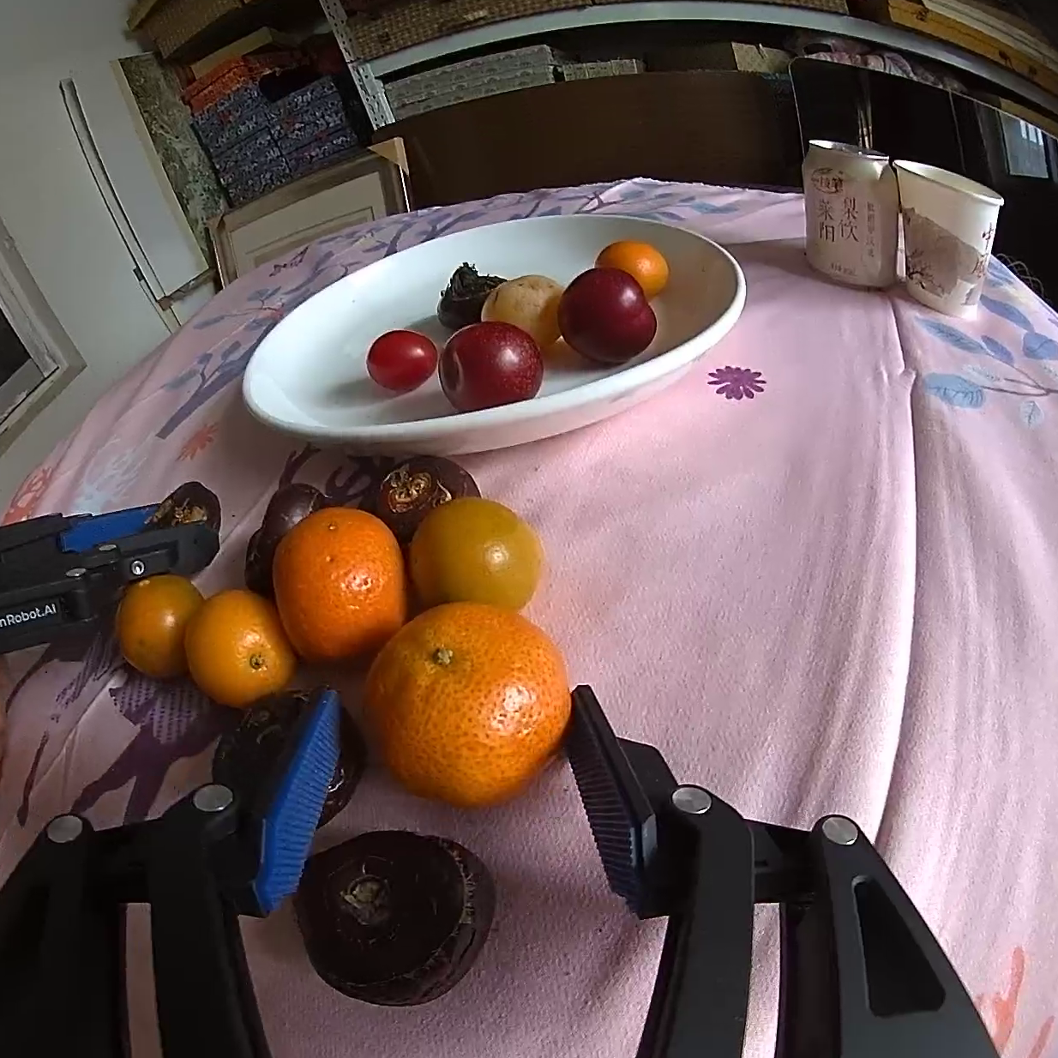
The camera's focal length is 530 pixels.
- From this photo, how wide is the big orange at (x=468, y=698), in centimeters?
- 4.1 centimeters.
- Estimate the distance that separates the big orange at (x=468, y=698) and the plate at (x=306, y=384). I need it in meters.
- 0.219 meters.
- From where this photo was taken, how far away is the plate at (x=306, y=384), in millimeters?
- 262 millimeters.
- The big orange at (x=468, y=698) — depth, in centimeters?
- 10.0 centimeters.
